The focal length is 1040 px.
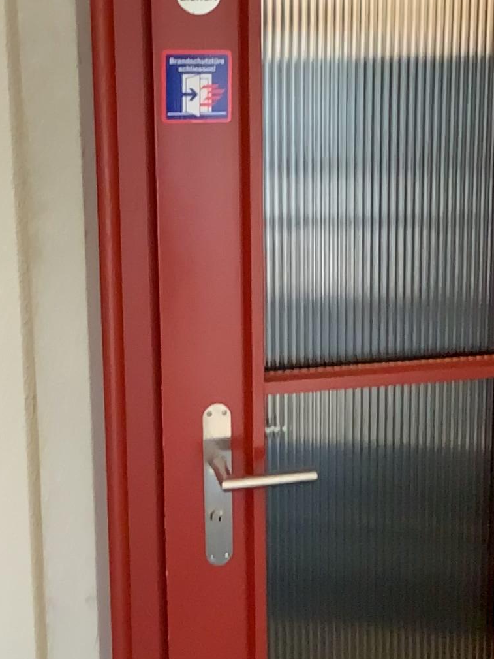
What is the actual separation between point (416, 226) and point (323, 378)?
2.80m

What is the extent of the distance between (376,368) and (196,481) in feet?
1.00

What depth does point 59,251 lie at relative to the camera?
1239 mm

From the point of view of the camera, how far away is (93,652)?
1.42 metres

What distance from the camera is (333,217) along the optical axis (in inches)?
166

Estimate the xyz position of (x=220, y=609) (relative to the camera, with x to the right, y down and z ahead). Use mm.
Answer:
(-38, 394, 1515)

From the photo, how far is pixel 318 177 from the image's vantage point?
14.1 ft

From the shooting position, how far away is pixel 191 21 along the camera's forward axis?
51.2 inches

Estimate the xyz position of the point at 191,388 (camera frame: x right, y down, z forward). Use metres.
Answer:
(-0.08, 0.08, 1.42)

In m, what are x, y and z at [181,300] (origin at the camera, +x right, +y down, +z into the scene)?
(-0.09, -0.04, 1.39)

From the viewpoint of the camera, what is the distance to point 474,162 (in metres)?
4.28

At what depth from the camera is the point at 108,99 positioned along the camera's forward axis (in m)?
1.31

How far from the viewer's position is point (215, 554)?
4.90ft

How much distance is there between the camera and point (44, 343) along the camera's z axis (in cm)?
127
